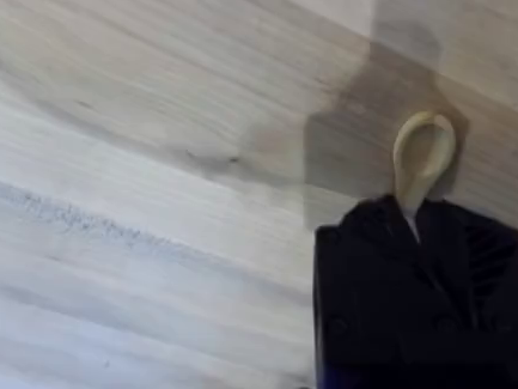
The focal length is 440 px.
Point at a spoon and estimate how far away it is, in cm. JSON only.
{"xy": [422, 158], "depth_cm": 19.2}
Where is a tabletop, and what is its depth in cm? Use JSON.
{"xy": [109, 138], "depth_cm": 19.4}
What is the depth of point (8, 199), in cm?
21.5
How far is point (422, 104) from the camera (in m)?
0.180
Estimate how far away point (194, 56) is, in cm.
17.2
